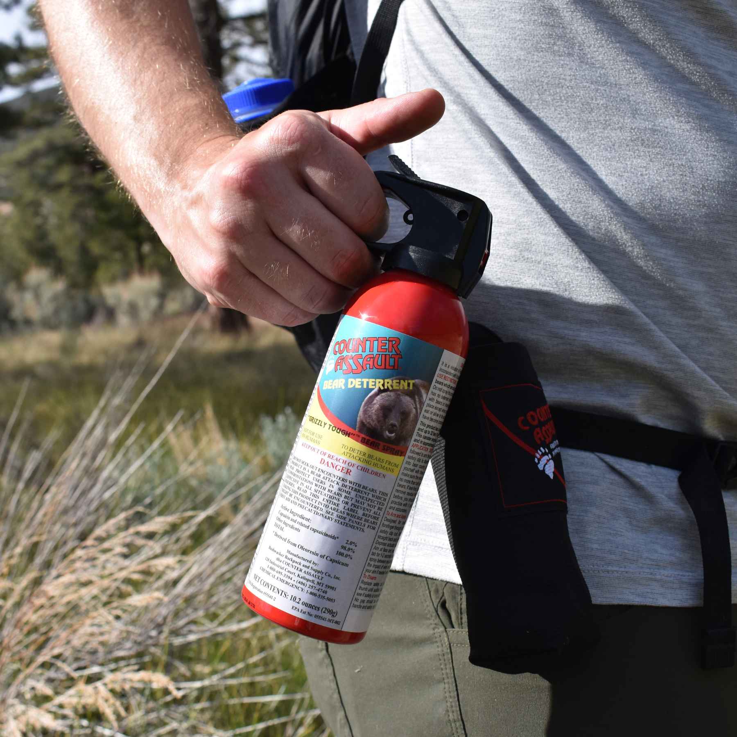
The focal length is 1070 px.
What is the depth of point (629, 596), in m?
0.525
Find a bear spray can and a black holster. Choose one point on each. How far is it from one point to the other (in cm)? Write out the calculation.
Bear spray can: at (371, 421), depth: about 48.9 cm
Black holster: at (509, 515), depth: about 50.7 cm
Difference across the image: about 8.0 cm
Depth difference = 50.7 - 48.9 = 1.8 cm
Total distance = sqrt(difference across the image^2 + depth difference^2) = sqrt(8.0^2 + 1.8^2) = 8.2 cm
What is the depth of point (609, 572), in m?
0.527
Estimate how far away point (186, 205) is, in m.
0.500
